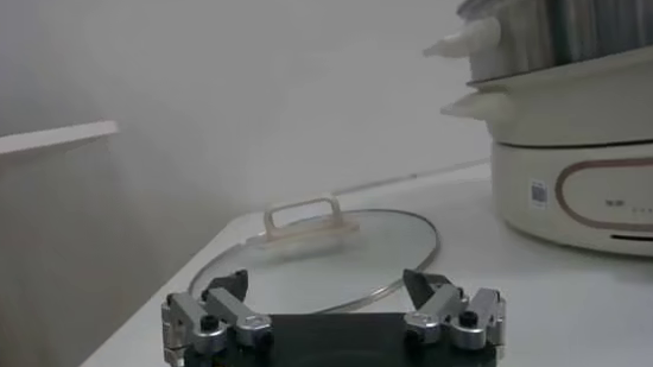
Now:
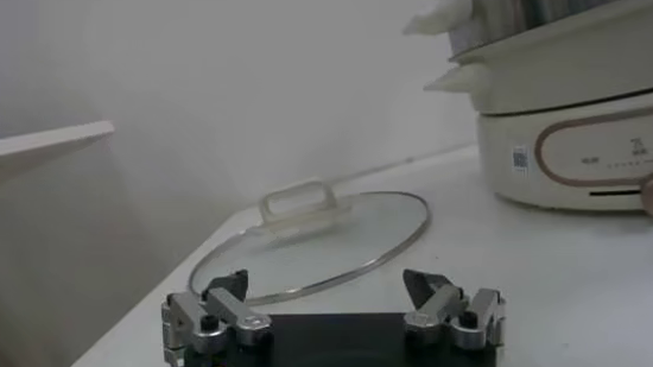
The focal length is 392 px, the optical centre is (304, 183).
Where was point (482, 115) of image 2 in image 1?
[499, 143]
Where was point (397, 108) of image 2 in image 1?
[404, 123]
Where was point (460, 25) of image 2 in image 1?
[484, 51]
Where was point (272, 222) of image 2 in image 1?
[276, 237]
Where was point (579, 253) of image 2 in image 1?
[601, 299]
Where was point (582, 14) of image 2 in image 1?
[617, 55]
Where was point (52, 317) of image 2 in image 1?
[41, 314]
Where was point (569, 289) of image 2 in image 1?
[593, 340]
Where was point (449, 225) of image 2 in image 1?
[460, 254]
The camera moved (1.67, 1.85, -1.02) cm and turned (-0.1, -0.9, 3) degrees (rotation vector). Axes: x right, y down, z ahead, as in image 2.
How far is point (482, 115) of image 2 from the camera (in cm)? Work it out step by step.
Same point in image 1: (499, 143)
Lens distortion: small
Without the rotation = (499, 143) rotated by (0.1, 0.9, -3) degrees = (504, 132)
Shift in x = 504 - 482 = 22 px
Pixels from centre = 504 - 304 = 200 px
Depth = (focal length * move right - pixels from centre * move ahead) / shift = (392 * 1.67 - 200 * (-1.02)) / 22 = (654.64 - (-204)) / 22 = 858.64 / 22 = 39.0 cm
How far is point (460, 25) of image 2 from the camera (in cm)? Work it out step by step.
Same point in image 1: (484, 51)
Lens distortion: small
Without the rotation = (484, 51) rotated by (0.1, 0.9, -3) degrees = (484, 40)
Shift in x = 484 - 460 = 24 px
Pixels from centre = 484 - 304 = 180 px
Depth = (focal length * move right - pixels from centre * move ahead) / shift = (392 * 1.67 - 180 * (-1.02)) / 24 = (654.64 - (-183.6)) / 24 = 838.24 / 24 = 34.9 cm
